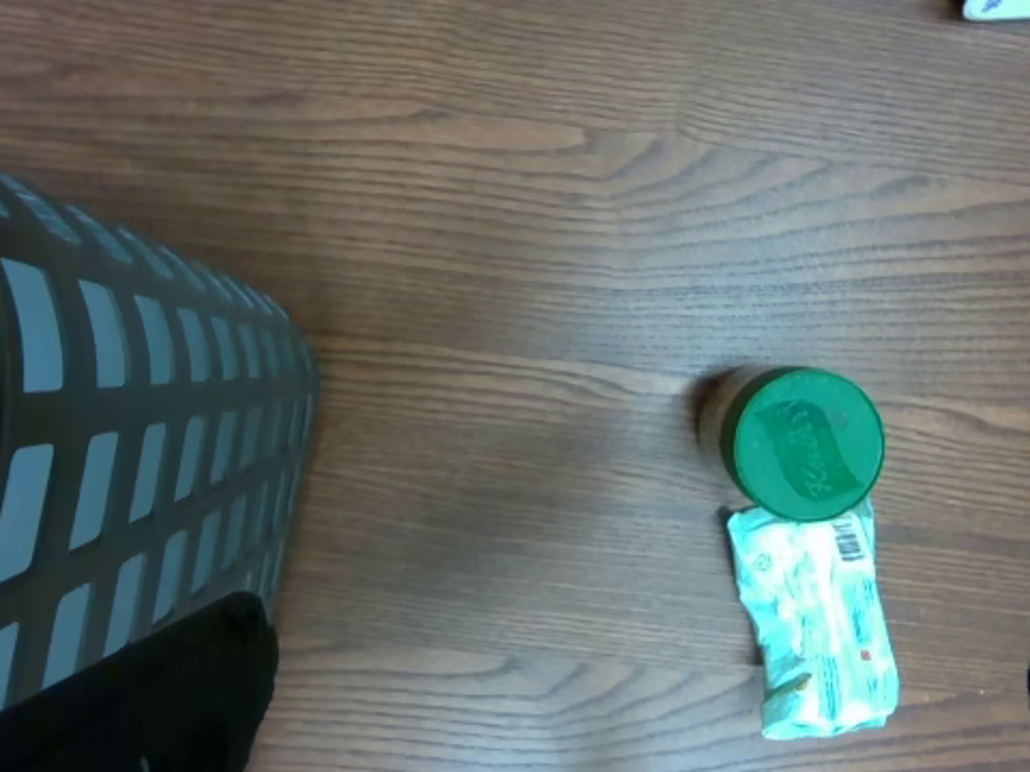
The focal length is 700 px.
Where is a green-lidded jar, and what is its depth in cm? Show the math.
Pixel: (790, 427)
Edge pixels: (792, 367), (792, 517)
Size in pixels = 517 − 367 = 150 px
Physical size ≈ 6.3 cm
Distance from the camera = focal length × physical size ÷ size in pixels = 700 × 6.3 ÷ 150 = 29.4 cm
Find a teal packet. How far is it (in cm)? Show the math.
Pixel: (805, 560)
Edge pixels: (756, 628), (881, 608)
Size in pixels = √((881 − 756)² + (628 − 608)²) = 127 px
Physical size ≈ 6.4 cm
Distance from the camera = focal length × physical size ÷ size in pixels = 700 × 6.4 ÷ 127 = 35.3 cm
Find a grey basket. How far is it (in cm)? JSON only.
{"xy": [123, 384], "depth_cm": 15.6}
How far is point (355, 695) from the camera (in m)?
0.375
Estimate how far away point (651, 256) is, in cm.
37.2
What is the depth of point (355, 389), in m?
0.367
